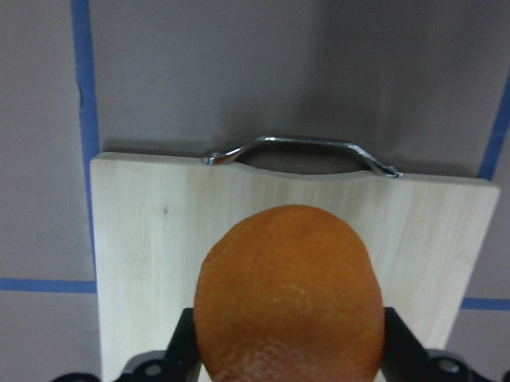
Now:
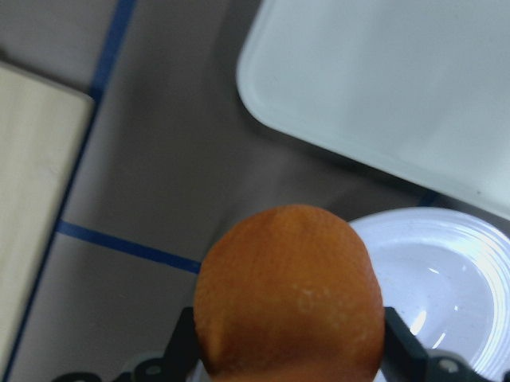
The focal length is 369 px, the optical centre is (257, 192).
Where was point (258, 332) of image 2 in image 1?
moved
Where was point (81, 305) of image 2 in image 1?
out of view
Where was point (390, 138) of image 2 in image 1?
out of view
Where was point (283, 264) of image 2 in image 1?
moved
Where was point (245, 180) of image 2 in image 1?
out of view
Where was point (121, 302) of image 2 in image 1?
out of view
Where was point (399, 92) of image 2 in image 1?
out of view
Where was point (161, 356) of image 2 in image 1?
on the gripper
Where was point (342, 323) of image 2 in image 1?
moved
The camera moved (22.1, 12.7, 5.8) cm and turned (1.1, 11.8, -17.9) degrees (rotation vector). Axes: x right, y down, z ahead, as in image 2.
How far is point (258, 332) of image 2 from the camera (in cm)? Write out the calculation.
Match in image 1: it moved, so can't triangulate
Estimated depth: about 12.3 cm
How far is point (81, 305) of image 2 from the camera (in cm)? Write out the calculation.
Match in image 1: out of view, so can't triangulate
Estimated depth: about 26.9 cm
